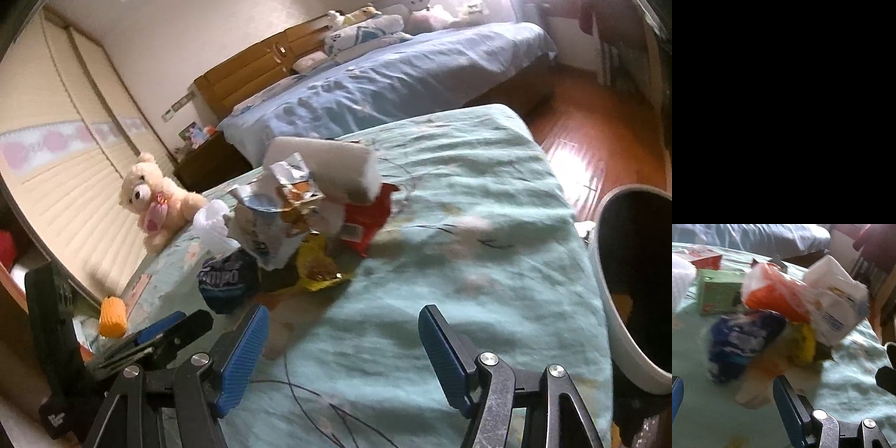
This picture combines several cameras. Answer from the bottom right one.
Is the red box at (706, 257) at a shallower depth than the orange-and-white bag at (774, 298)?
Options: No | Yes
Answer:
No
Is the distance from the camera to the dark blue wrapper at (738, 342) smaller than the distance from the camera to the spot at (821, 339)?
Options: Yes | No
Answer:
Yes
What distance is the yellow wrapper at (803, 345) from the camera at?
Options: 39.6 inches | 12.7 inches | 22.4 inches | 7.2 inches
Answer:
7.2 inches
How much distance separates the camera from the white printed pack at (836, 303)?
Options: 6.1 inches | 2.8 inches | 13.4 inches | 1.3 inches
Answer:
6.1 inches
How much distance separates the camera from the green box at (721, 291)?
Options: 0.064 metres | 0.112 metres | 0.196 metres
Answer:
0.196 metres
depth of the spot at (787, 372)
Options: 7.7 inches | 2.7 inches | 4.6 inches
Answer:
7.7 inches
